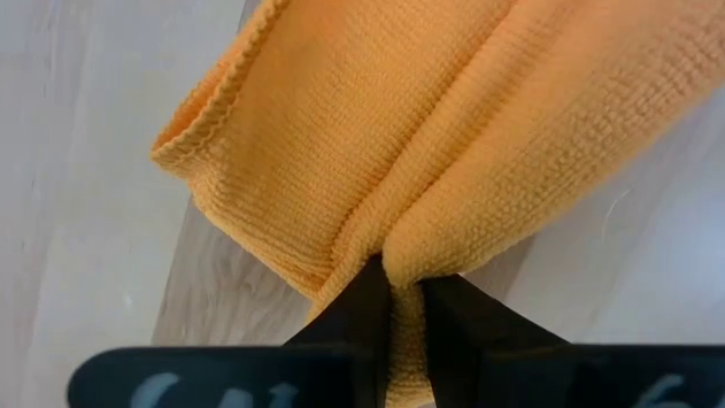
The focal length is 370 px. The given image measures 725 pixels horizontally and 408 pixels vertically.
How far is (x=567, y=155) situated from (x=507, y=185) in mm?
15

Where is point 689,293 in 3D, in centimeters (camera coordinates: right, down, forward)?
(9.0, 2.5, 10.0)

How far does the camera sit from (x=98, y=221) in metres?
0.12

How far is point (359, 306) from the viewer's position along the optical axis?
7.2 centimetres

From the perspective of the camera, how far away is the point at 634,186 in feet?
0.31

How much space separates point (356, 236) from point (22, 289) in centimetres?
12.8

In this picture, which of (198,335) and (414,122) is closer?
(414,122)

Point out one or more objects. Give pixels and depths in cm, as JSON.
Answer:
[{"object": "orange roll", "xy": [402, 255], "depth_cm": 9.3}]

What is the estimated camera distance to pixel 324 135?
10.3cm

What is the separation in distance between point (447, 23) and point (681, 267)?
0.09 m

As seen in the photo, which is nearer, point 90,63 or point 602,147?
point 602,147

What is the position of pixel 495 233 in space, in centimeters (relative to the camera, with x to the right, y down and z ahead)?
(3.2, 0.7, 9.0)

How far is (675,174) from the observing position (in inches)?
3.66

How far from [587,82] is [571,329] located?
0.07m

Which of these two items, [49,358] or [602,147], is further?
[49,358]

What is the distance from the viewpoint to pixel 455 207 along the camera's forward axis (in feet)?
0.30

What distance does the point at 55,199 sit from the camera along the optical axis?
12.3cm

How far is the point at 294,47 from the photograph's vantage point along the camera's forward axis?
0.10 metres
